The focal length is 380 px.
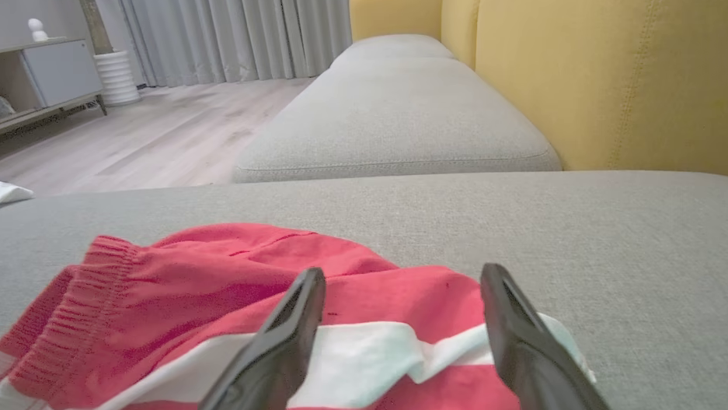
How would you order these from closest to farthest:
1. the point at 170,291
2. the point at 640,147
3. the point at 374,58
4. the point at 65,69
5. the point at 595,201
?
1. the point at 170,291
2. the point at 595,201
3. the point at 640,147
4. the point at 374,58
5. the point at 65,69

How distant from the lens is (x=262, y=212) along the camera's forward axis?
37.0cm

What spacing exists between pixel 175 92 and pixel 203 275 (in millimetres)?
3796

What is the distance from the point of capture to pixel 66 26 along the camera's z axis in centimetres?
302.9

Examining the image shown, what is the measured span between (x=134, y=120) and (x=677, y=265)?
9.903 feet

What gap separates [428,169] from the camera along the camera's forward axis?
0.604 meters

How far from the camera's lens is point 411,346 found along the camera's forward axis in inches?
6.36

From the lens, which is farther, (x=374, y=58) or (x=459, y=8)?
(x=459, y=8)

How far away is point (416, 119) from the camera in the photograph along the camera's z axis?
69.6 centimetres

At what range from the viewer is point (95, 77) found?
281.4 cm

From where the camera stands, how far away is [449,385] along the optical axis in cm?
15.3

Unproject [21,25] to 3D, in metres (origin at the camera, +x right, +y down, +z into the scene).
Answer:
(-2.195, -1.149, 2.671)

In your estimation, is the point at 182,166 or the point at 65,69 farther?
the point at 65,69

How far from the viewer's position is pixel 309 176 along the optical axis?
2.050 ft

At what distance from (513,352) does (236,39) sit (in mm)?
4072

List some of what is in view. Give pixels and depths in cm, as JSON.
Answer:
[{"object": "garment", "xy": [225, 341], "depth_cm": 16.0}]

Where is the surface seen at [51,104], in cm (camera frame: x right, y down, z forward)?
(-185.2, -59.0, 245.5)

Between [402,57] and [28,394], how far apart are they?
150.9 centimetres
